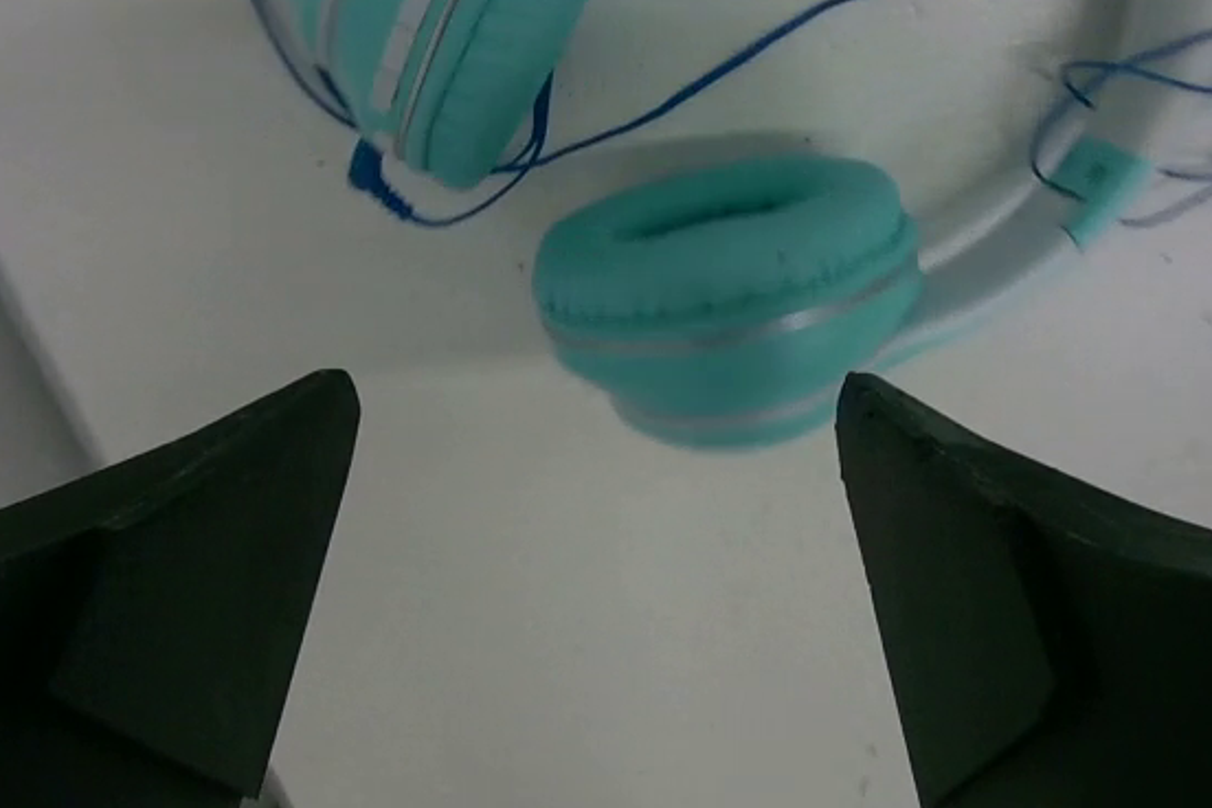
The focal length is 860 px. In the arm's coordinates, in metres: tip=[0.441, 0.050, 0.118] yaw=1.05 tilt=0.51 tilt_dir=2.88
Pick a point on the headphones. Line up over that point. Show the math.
Headphones: pixel (719, 295)
Where the gripper would land: (623, 303)
Offset right in the picture ≈ 0.020 m
Offset up in the picture ≈ 0.003 m
Picture right, in the arm's axes = (cos(yaw), sin(yaw)) = (cos(1.05), sin(1.05)) = (0.498, 0.867)
Picture up, in the arm's axes = (-sin(yaw), cos(yaw)) = (-0.867, 0.498)
Move = offset right × picture right + offset up × picture up = 0.020 × (0.498, 0.867) + 0.003 × (-0.867, 0.498) = (0.007, 0.019) m
New position = tip + move = (0.441, 0.050) + (0.007, 0.019) = (0.448, 0.069) m
Distance to move = √(0.007² + 0.019²) = 0.02025 m
Lined up before moving (within 0.02 m)? 0.02025 ≥ 0.02, so no
